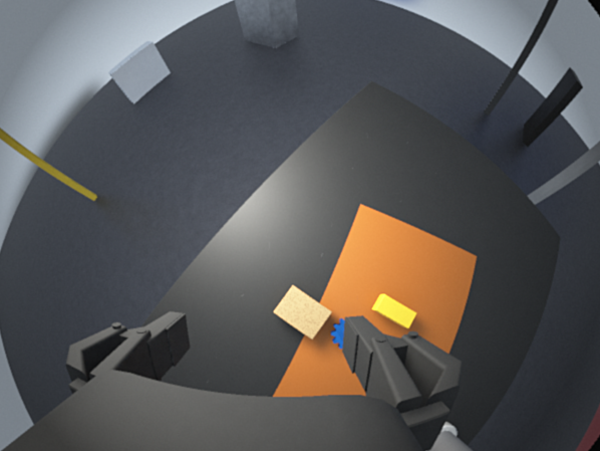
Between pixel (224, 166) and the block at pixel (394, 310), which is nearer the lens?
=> The block at pixel (394, 310), by the look of it.
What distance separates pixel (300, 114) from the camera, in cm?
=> Somewhere near 163.5 cm.
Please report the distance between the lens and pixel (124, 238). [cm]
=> Maybe 140.9 cm.
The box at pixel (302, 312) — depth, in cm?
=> Maybe 37.3 cm.
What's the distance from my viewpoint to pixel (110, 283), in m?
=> 1.302 m from the camera.
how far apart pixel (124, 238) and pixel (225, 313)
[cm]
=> About 156.2 cm apart.
